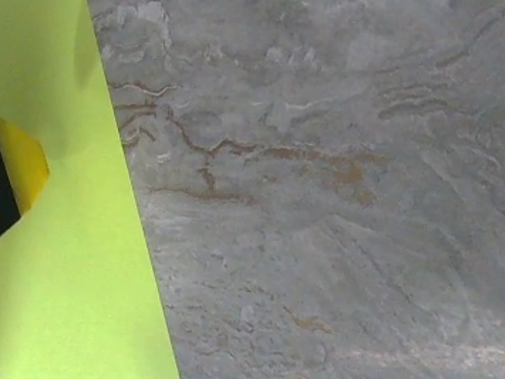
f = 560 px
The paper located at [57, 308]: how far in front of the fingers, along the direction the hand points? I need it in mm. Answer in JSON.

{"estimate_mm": 127}

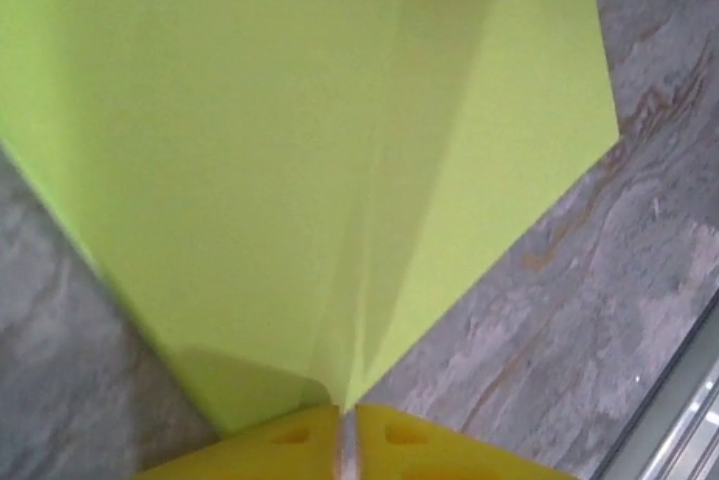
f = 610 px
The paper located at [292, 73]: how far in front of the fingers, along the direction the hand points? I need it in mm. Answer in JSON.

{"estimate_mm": 5}

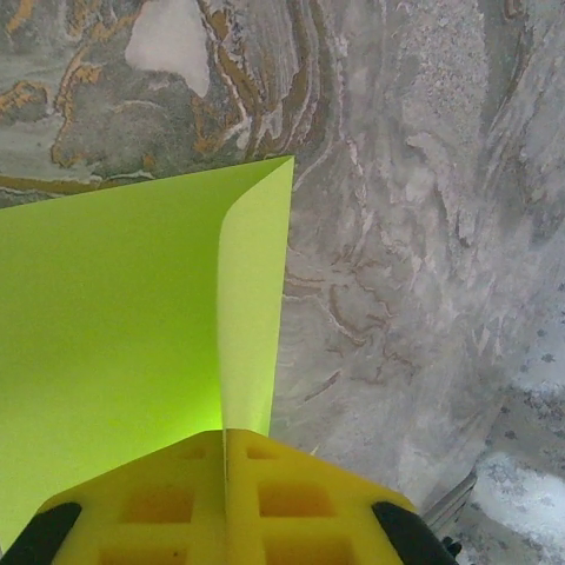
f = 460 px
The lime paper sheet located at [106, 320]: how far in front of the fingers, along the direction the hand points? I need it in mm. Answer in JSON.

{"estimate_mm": 20}

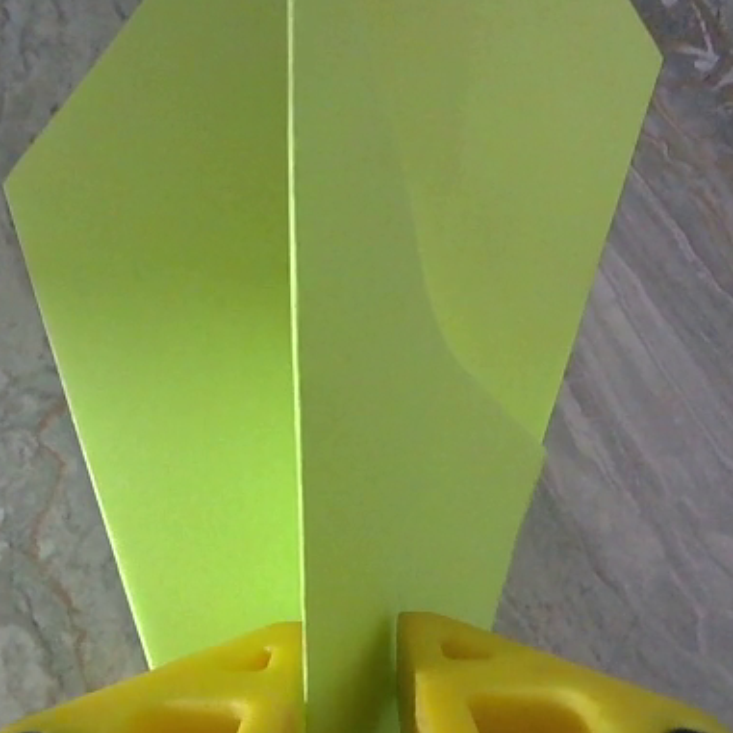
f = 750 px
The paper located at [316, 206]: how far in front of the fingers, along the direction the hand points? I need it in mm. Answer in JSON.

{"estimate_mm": 44}

